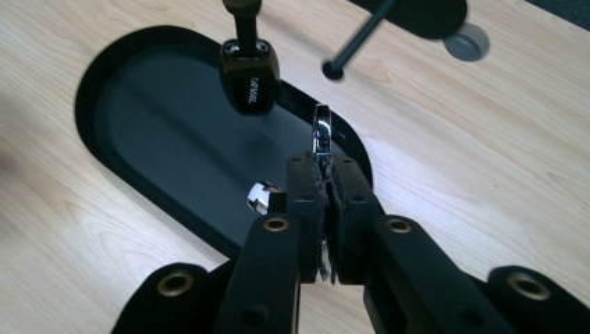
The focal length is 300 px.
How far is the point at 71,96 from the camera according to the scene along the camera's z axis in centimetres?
31.4

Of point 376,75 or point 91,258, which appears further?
point 376,75

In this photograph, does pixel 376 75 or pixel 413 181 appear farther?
pixel 376 75

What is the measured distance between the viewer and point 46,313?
0.850 feet

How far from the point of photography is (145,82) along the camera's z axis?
1.029 ft

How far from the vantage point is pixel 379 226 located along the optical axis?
7.3 cm

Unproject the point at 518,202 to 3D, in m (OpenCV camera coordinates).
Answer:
(0.207, 0.033, 0.278)

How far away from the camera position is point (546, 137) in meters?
0.295

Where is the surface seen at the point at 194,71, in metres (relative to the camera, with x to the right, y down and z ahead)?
(-0.105, -0.099, 0.315)

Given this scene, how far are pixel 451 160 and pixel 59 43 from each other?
433 millimetres

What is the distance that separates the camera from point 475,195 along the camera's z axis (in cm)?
28.0

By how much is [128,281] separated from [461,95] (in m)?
0.364

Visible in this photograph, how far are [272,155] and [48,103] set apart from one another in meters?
0.243

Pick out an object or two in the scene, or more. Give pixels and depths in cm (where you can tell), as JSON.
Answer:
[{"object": "tray", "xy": [91, 91], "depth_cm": 29.7}, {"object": "small silver knob", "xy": [260, 196]}, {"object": "thin silver metal ring", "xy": [322, 135]}, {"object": "rack peg", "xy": [333, 70]}]

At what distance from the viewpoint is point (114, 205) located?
0.928 ft

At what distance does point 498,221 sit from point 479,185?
0.036 metres

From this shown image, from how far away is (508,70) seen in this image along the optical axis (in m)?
0.315

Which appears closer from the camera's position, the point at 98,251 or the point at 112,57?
the point at 98,251
